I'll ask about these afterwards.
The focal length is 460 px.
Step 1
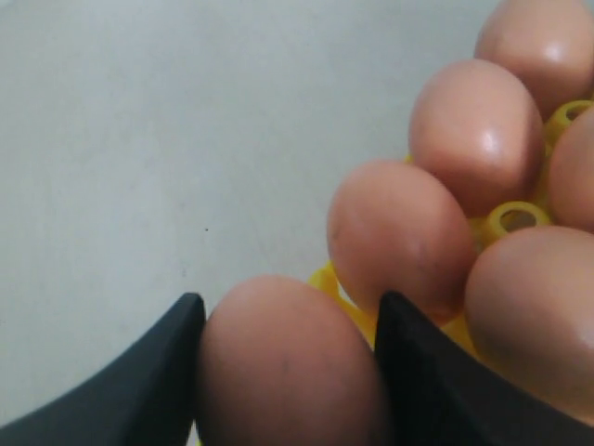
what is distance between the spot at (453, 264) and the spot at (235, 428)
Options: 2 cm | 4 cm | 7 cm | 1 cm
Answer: 7 cm
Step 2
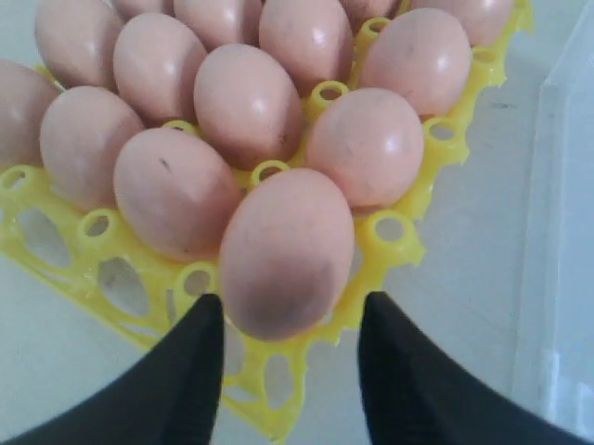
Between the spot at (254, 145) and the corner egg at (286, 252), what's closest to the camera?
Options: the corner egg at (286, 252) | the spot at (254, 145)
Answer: the corner egg at (286, 252)
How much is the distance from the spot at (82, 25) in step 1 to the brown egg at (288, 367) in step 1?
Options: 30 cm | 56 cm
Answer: 56 cm
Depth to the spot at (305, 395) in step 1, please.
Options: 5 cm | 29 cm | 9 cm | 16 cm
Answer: 9 cm
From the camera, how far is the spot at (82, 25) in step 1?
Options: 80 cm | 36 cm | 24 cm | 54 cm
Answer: 54 cm
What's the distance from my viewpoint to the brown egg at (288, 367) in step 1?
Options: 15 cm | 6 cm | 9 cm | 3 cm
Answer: 9 cm
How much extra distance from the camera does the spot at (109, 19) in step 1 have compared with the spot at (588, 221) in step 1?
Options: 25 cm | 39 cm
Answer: 39 cm
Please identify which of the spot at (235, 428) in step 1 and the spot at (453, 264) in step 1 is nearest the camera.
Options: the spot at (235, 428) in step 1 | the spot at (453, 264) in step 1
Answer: the spot at (235, 428) in step 1
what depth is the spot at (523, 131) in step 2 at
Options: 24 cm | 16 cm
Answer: 24 cm
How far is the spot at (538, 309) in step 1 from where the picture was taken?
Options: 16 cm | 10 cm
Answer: 10 cm
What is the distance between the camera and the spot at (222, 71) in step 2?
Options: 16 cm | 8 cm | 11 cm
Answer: 16 cm
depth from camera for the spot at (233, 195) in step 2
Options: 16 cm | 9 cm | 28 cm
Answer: 16 cm
